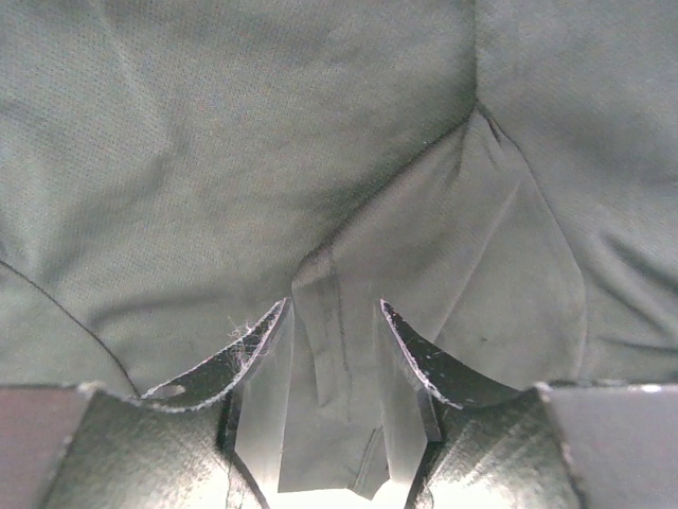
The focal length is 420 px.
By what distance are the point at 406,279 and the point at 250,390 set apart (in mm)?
118

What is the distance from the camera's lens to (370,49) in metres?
0.142

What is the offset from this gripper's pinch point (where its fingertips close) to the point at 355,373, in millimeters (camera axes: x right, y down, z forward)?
(11, 39, 62)

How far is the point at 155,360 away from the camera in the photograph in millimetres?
198

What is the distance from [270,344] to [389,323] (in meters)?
0.035

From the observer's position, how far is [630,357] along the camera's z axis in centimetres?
22.1

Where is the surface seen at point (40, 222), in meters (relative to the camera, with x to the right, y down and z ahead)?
(-0.117, -0.013, 0.161)

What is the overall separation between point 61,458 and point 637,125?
0.202 metres

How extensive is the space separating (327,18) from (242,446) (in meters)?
0.130

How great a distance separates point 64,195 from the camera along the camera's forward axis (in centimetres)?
15.7

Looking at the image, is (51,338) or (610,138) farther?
(51,338)

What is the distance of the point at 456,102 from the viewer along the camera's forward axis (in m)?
0.152

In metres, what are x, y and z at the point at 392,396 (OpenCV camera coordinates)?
(0.014, 0.035, 0.104)

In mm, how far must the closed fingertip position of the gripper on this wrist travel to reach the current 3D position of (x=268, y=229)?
46

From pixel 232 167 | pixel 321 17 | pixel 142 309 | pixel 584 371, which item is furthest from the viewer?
pixel 584 371

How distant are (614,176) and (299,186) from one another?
0.131 m

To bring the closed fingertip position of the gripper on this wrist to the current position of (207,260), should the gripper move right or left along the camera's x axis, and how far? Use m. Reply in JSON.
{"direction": "left", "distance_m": 0.053}

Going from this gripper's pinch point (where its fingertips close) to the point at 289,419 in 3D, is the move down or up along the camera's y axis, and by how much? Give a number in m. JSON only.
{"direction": "down", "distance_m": 0.068}

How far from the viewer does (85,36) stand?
13.4 cm

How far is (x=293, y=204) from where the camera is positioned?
16.6 cm

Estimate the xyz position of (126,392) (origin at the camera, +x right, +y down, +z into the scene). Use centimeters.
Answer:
(-10.6, 6.9, 20.6)

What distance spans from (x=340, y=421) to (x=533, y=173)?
0.158 meters

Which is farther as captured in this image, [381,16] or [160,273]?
[160,273]

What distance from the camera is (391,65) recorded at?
0.474 ft

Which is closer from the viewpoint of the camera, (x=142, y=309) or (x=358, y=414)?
(x=142, y=309)

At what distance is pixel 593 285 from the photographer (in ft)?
0.643

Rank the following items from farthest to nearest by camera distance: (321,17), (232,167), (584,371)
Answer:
(584,371) → (232,167) → (321,17)
